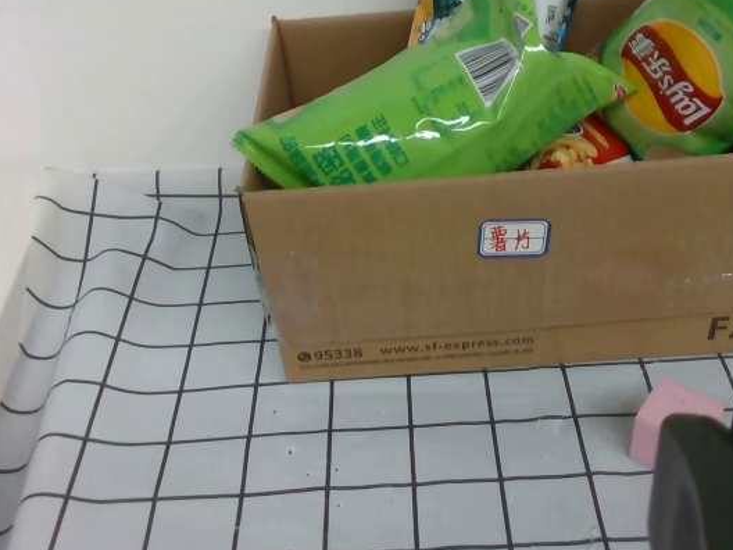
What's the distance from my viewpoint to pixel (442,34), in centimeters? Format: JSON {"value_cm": 47.1}
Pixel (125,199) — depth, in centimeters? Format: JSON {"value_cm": 67.1}
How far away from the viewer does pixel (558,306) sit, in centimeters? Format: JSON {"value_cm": 48.7}
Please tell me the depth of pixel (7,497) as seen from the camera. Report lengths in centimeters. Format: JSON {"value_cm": 50.2}
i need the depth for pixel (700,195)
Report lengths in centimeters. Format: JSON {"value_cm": 43.4}
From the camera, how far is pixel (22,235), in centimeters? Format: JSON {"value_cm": 61.6}
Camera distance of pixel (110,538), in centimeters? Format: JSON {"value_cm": 46.6}
